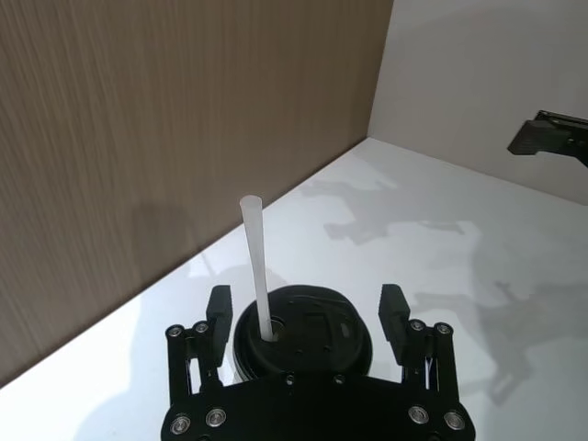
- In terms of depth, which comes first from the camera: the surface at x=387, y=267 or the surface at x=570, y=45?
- The surface at x=387, y=267.
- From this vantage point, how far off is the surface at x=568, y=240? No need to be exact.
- Approx. 0.54 m.
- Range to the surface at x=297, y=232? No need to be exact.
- Approx. 0.48 m.
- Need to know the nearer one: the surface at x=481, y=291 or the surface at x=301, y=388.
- The surface at x=301, y=388.
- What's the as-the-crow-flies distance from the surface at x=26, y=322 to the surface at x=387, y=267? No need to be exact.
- Approx. 0.36 m.
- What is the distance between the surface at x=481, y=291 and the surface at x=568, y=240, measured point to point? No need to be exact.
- Approx. 0.23 m.
